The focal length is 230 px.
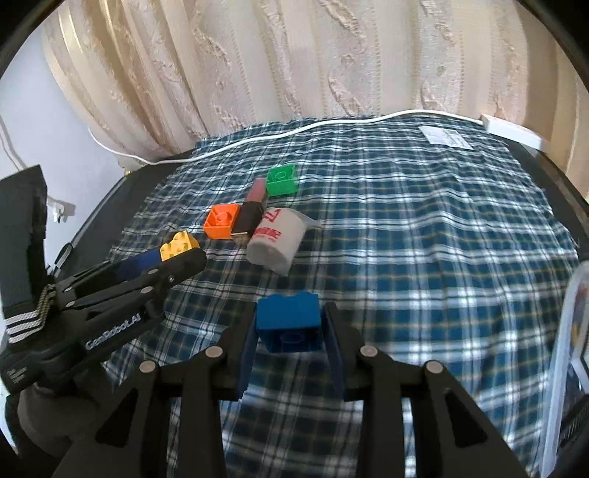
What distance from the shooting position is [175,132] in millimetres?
457

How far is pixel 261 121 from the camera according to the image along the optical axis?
428 millimetres

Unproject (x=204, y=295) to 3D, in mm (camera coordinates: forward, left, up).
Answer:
(188, 76, -39)

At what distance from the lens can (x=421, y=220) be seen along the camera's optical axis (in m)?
0.178

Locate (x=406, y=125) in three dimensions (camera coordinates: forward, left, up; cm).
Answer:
(31.4, -20.3, 22.2)

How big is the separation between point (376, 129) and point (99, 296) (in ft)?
1.336

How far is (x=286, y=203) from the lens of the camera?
24.2 cm

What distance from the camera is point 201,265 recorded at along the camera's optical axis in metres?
0.160

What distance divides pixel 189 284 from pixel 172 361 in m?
0.077

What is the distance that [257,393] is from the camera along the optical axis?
0.126m

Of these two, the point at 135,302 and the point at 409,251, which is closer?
the point at 135,302

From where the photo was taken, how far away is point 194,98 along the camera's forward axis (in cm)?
38.4

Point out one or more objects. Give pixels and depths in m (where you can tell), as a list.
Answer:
- white container [567,331]
- blue block [288,323]: 0.102 m

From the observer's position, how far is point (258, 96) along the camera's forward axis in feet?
1.212

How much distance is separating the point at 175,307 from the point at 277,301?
0.424 ft

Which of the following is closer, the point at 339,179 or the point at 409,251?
the point at 409,251

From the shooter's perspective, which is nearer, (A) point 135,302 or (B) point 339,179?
(A) point 135,302

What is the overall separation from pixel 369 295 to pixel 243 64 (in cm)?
43.4
